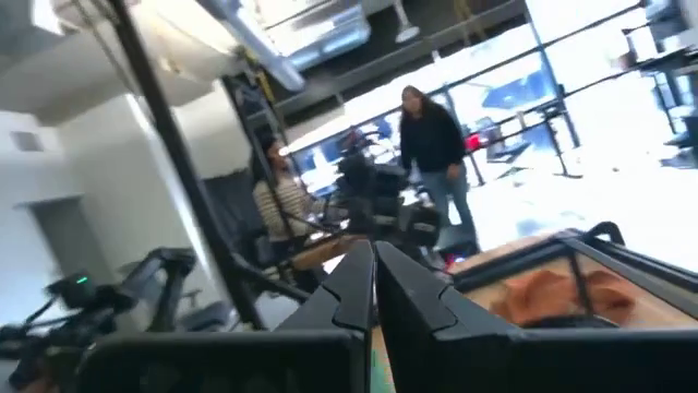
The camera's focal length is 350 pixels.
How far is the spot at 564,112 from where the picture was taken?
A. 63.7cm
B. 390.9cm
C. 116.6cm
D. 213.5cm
B
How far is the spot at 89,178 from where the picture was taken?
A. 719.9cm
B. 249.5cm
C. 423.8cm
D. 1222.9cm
C
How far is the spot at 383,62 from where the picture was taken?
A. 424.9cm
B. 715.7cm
A
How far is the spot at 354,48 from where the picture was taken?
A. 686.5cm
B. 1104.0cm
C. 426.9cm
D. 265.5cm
C
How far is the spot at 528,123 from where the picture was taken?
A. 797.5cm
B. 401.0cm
B
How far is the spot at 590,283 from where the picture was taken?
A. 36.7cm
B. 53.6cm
B
